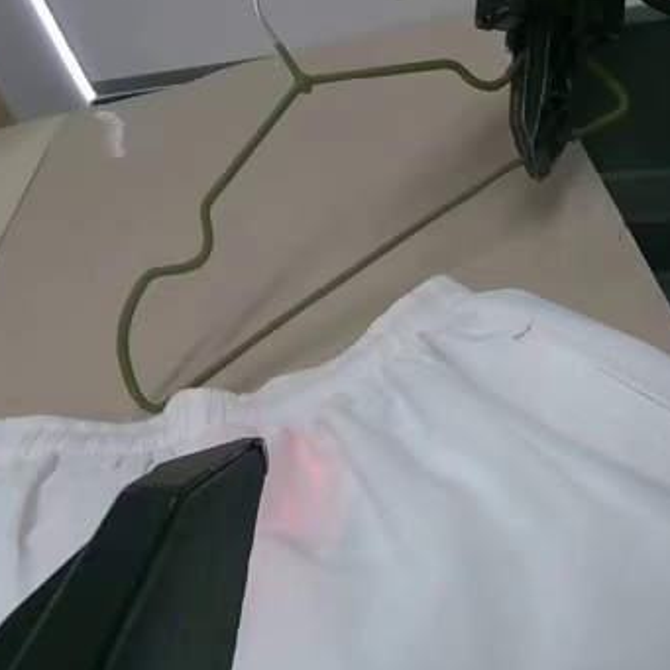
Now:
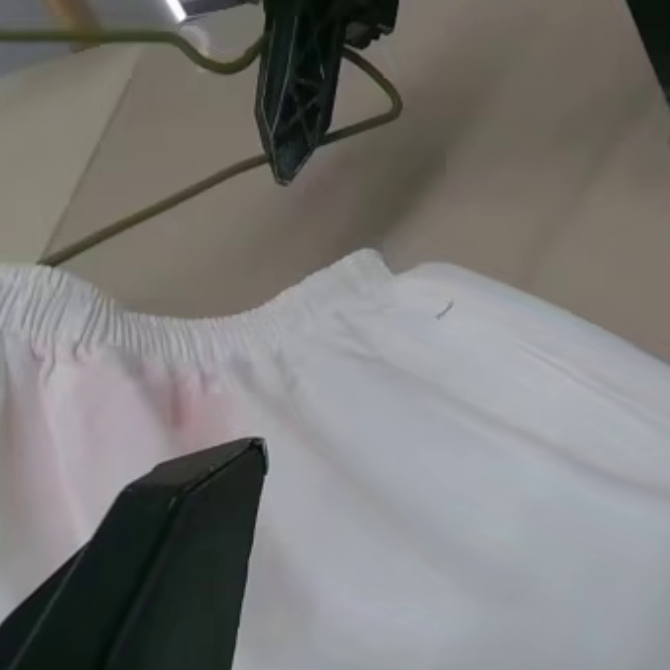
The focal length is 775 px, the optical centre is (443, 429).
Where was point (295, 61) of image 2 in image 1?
moved
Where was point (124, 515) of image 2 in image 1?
on the gripper
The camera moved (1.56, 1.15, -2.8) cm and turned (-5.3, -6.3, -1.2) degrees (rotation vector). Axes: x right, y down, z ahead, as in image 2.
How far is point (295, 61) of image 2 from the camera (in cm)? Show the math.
Same point in image 1: it moved, so can't triangulate
Estimated depth ≈ 29.4 cm
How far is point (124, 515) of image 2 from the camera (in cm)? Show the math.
Same point in image 1: it moves with the camera, so can't triangulate
Estimated depth ≈ 7.5 cm
